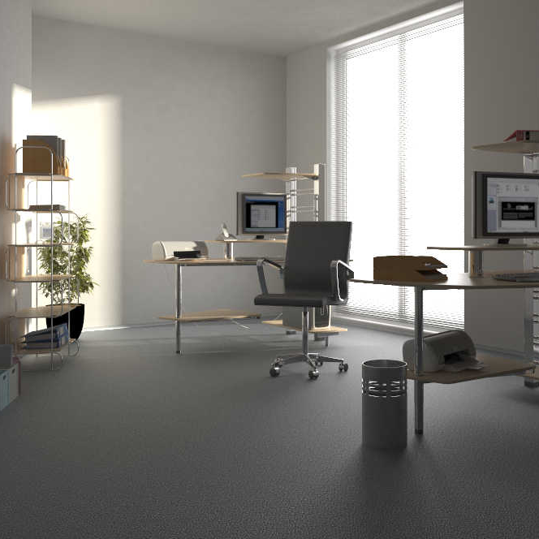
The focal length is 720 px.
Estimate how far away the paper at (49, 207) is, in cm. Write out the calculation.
Edges: (28, 208), (65, 207)
Real size ≈ 28.0 cm
Size in the image = √((65 − 28)² + (208 − 207)²) = 37 px
Distance = focal length × real size ÷ size in the image = 720 × 28.0 ÷ 37 = 544.9 cm
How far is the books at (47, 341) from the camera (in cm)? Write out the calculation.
Edges: (23, 347), (69, 338)
Real size ≈ 34.9 cm
Size in the image = √((69 − 23)² + (347 − 338)²) = 47 px
Distance = focal length × real size ÷ size in the image = 720 × 34.9 ÷ 47 = 534.6 cm
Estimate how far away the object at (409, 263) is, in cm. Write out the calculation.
Edges: (373, 264), (446, 264)
Real size ≈ 37.0 cm
Size in the image = 446 − 373 = 73 px
Distance = focal length × real size ÷ size in the image = 720 × 37.0 ÷ 73 = 364.9 cm
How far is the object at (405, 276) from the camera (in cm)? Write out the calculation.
Edges: (373, 274), (447, 276)
Real size ≈ 37.5 cm
Size in the image = √((447 − 373)² + (276 − 274)²) = 74 px
Distance = focal length × real size ÷ size in the image = 720 × 37.5 ÷ 74 = 364.9 cm
